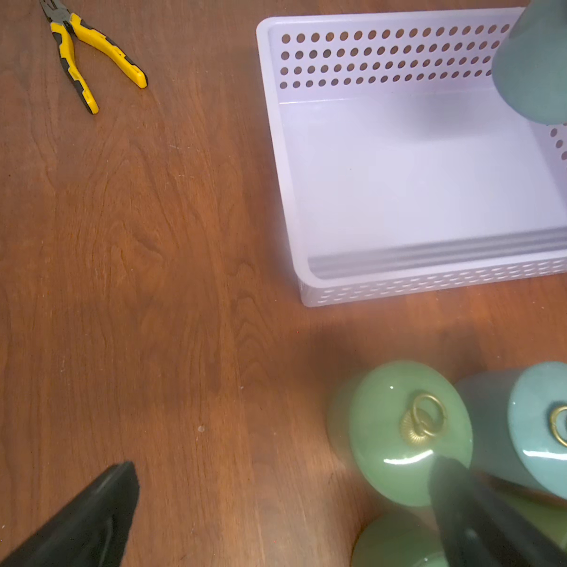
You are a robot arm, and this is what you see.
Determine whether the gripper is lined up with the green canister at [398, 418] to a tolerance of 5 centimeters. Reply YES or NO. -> NO
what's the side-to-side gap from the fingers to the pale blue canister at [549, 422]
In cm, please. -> right by 16.2 centimeters
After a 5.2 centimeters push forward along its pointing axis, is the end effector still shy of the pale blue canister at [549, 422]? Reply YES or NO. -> YES
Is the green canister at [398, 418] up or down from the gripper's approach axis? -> down
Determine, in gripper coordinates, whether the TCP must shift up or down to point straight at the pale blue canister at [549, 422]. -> down
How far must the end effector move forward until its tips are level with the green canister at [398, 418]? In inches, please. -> 2.9 inches
